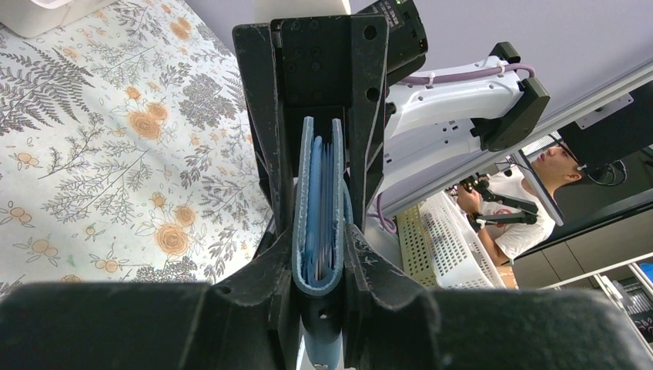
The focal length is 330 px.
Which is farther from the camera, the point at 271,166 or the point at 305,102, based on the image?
the point at 305,102

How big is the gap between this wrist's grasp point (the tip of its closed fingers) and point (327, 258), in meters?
0.05

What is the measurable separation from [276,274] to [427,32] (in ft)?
2.40

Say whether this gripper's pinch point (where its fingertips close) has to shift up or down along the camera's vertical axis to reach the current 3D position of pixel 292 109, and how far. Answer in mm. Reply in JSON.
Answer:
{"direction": "up", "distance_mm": 69}

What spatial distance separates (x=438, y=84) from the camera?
0.37 m

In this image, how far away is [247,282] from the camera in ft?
0.26

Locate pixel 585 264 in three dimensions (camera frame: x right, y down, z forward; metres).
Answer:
(2.962, 0.876, 3.764)

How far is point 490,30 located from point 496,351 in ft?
2.60

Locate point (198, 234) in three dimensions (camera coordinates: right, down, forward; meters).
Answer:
(-0.171, 0.061, 0.436)

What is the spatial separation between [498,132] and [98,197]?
1.608 feet

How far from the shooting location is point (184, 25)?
0.66 metres

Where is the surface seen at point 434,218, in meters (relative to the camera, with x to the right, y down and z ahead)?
(0.293, 0.082, 0.908)

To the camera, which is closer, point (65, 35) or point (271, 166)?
point (271, 166)

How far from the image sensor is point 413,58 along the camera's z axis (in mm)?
275

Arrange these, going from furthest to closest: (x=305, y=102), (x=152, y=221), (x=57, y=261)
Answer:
(x=152, y=221), (x=57, y=261), (x=305, y=102)

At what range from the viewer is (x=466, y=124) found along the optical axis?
462 millimetres

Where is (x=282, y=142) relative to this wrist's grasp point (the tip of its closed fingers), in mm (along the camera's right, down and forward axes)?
(-23, -44, 32)

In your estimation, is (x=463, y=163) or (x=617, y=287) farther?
(x=617, y=287)

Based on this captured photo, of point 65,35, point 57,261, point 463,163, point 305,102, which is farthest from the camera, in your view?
point 463,163

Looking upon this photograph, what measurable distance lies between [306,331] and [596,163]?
3.410 feet

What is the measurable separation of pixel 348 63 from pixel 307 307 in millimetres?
147

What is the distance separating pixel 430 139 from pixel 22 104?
1.615ft

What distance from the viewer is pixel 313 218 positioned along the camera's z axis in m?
0.10

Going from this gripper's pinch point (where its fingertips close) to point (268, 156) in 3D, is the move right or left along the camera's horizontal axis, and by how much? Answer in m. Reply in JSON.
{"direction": "left", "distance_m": 0.029}

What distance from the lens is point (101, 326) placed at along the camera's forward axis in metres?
0.03

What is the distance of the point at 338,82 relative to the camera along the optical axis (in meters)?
0.20

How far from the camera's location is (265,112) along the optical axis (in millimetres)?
181
